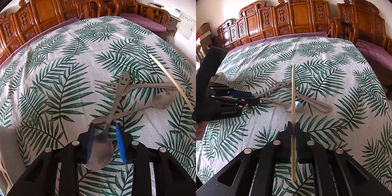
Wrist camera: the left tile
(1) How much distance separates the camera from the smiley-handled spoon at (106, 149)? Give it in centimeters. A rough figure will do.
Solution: Roughly 11 centimeters.
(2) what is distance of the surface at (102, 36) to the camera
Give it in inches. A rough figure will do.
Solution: Roughly 9 inches.
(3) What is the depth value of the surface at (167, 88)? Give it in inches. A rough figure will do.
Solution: Roughly 6 inches.
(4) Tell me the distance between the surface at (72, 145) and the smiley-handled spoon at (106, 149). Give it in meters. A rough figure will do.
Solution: Roughly 0.05 meters.
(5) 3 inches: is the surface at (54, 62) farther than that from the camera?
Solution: Yes.
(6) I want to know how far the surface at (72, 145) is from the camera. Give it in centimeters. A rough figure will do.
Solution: Roughly 7 centimeters.
